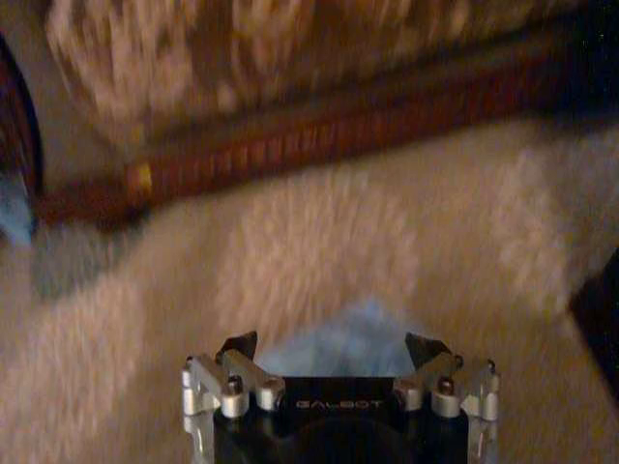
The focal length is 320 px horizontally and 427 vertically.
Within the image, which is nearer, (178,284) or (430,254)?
(430,254)

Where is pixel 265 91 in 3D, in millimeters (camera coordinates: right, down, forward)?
(-84, -195, 550)

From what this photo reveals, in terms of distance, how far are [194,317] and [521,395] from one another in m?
0.612

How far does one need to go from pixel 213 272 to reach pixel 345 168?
37.7 centimetres

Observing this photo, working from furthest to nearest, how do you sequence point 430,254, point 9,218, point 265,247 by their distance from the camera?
point 9,218, point 265,247, point 430,254

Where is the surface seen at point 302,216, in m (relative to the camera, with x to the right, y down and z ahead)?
(-0.027, -0.042, 0.757)

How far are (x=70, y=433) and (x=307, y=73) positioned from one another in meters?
0.678

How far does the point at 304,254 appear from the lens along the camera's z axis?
2.291 ft

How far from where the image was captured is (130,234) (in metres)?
0.863

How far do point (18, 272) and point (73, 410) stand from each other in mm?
470

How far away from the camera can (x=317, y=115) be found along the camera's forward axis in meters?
0.677

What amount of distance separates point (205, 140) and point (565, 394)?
740 millimetres

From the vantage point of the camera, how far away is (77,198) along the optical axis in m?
0.752

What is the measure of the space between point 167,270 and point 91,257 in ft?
0.856

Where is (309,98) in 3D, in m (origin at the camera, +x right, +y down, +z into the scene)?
(-0.009, -0.220, 0.653)

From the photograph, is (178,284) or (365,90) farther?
(178,284)

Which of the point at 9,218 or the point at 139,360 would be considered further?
the point at 9,218

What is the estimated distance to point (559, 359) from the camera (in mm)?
490

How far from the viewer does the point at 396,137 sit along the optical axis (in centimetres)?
69.3

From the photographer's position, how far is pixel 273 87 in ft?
1.786

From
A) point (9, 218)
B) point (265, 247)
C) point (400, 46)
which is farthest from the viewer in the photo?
point (9, 218)

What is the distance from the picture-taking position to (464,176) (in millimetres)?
712

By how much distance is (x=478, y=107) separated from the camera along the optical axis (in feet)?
2.197
